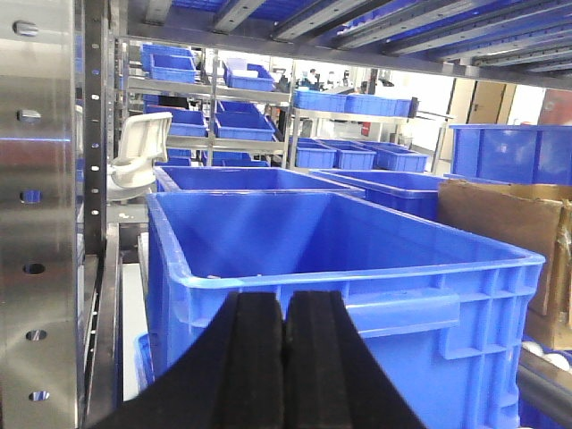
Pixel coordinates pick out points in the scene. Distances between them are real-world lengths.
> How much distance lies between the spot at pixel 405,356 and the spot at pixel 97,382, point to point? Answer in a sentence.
The spot at pixel 97,382 lies at a distance from the spot at pixel 405,356 of about 32.2 centimetres.
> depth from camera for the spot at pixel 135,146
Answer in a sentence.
In camera coordinates, the spot at pixel 135,146 has a depth of 233.4 centimetres.
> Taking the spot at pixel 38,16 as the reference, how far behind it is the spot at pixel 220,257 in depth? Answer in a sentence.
The range offset of the spot at pixel 220,257 beyond the spot at pixel 38,16 is 48.5 centimetres.
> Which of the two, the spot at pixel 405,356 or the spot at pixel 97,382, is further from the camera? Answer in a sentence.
Measured from the camera, the farther of the spot at pixel 405,356 and the spot at pixel 97,382 is the spot at pixel 97,382.
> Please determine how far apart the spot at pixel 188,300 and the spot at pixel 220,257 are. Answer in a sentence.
From the spot at pixel 188,300 to the spot at pixel 220,257 it is 44.6 centimetres.
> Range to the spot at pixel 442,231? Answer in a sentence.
In this image, the depth of the spot at pixel 442,231 is roughly 51.0 centimetres.
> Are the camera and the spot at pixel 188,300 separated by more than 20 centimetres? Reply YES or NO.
YES
